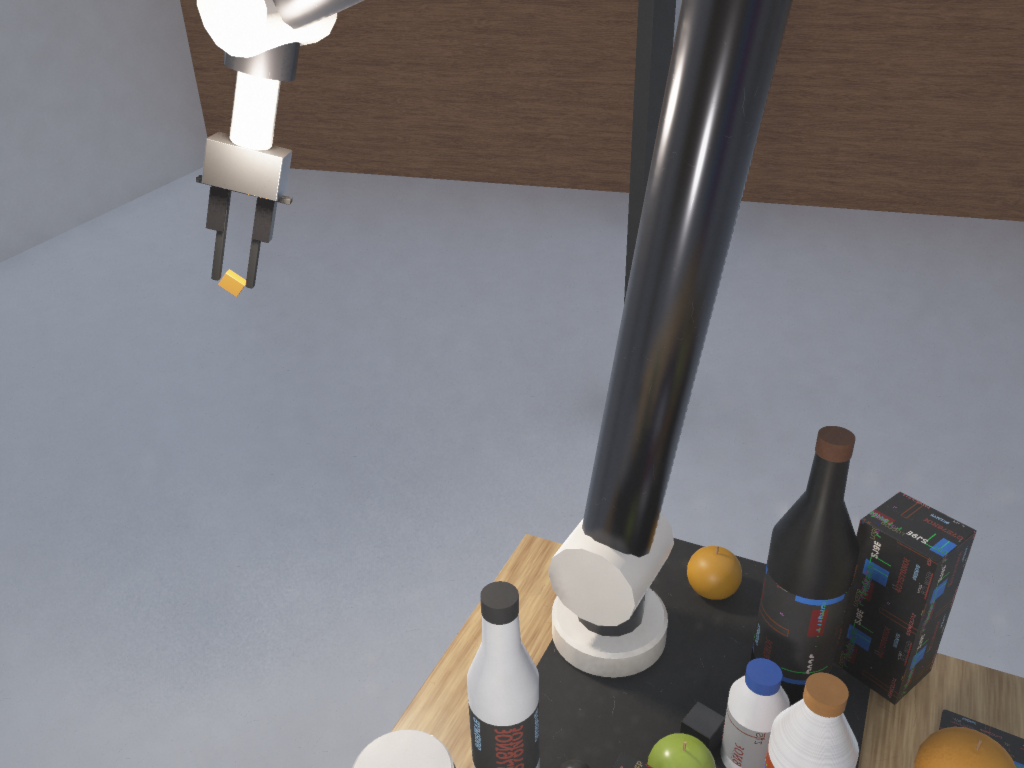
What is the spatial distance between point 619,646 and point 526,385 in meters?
1.74

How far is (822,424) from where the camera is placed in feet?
7.75

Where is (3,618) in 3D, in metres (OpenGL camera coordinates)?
(-1.071, -0.494, -1.796)

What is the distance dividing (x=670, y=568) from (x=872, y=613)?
249 mm

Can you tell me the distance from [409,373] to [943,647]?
1.63m

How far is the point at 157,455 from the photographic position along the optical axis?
230.4 cm

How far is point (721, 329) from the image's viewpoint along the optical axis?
9.428 feet

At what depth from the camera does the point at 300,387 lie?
102.44 inches

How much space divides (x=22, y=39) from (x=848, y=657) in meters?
3.93

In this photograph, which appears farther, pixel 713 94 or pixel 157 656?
pixel 157 656

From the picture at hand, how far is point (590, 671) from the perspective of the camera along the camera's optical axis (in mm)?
876

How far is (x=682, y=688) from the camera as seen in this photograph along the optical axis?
2.834 feet

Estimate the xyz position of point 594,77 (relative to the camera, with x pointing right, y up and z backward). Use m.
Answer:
(0.381, 1.416, -3.937)

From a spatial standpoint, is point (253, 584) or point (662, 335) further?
point (253, 584)

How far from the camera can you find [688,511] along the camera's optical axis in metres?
2.05

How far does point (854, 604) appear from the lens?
838 mm

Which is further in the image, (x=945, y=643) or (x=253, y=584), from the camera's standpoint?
(x=253, y=584)
